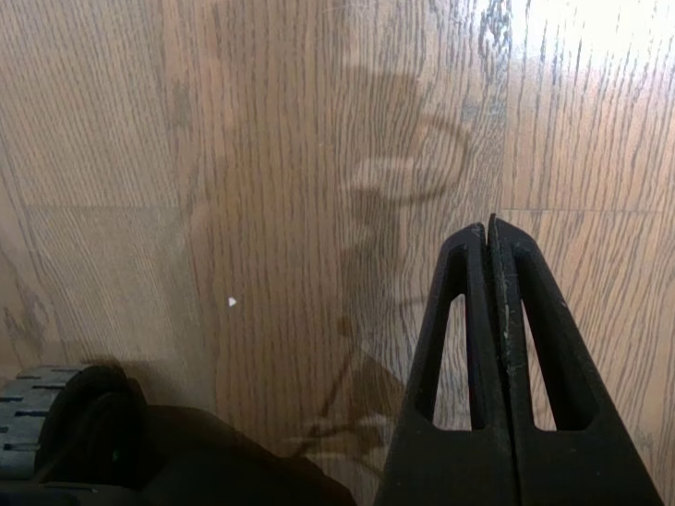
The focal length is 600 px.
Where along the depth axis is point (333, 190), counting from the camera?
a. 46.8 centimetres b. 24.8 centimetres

a

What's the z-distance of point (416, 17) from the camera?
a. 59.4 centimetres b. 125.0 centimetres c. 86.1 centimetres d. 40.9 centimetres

d

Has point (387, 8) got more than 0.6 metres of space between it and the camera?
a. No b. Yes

a

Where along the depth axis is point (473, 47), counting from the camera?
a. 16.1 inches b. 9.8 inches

a

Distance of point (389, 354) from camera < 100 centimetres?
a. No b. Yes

b

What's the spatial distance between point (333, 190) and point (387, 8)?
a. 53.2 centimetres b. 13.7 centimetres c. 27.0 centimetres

b

